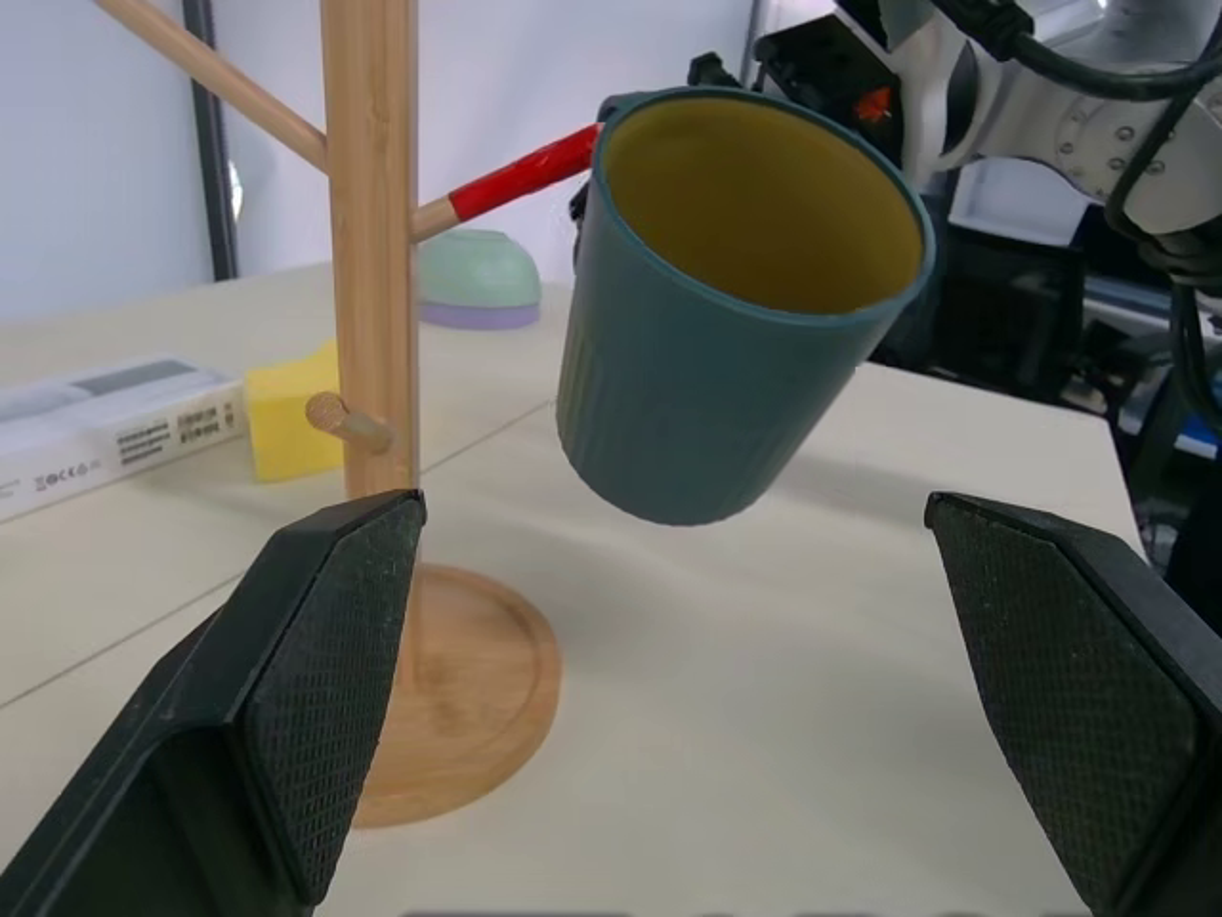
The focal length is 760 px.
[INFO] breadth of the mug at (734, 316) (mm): 77
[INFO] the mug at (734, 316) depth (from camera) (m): 0.16
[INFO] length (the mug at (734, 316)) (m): 0.12
